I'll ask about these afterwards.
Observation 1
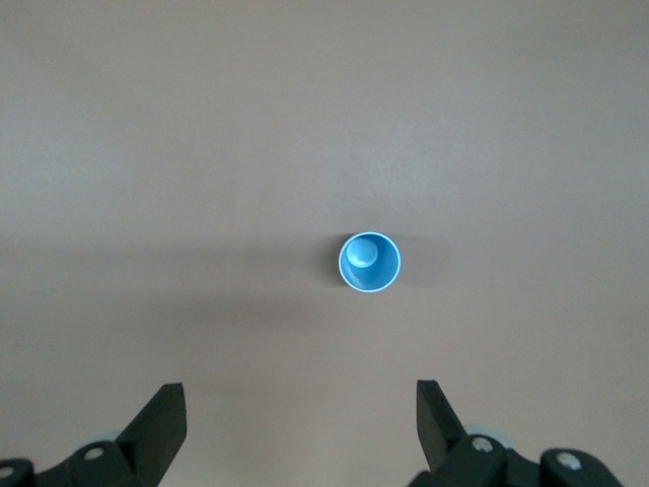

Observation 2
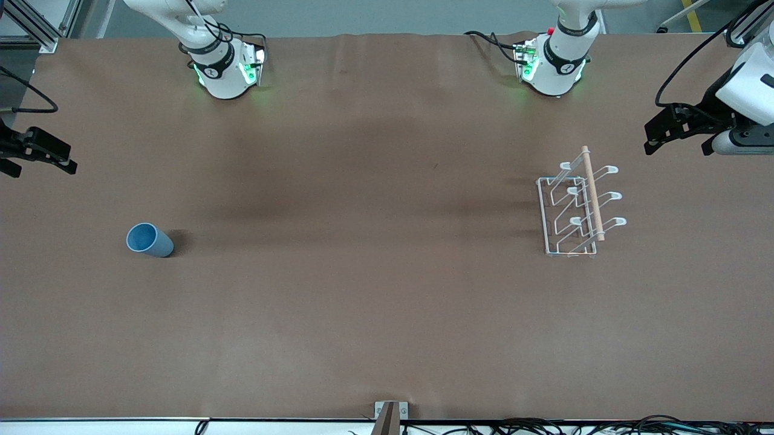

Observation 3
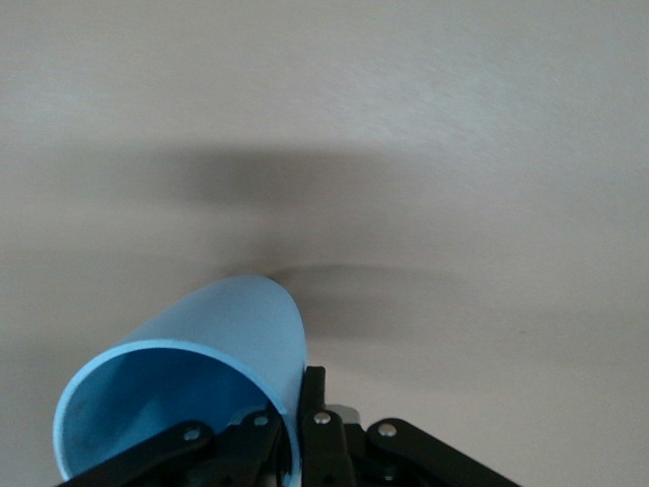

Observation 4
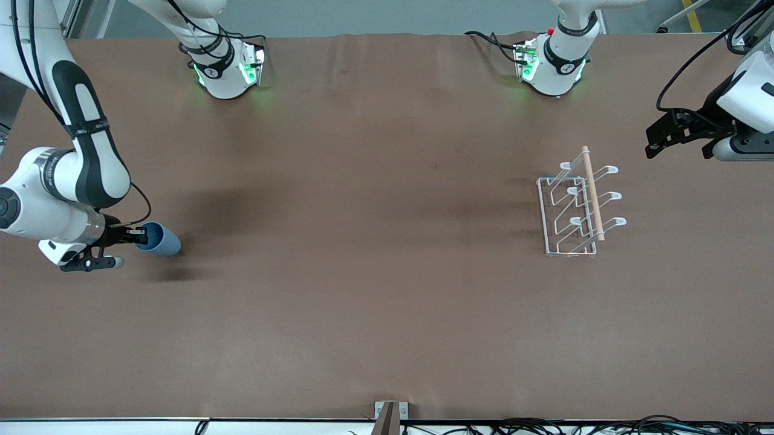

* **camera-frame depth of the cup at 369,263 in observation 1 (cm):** 60.4
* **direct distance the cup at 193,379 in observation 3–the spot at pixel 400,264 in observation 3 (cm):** 12.8
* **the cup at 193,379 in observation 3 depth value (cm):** 18.2
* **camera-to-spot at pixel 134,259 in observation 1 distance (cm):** 60.9
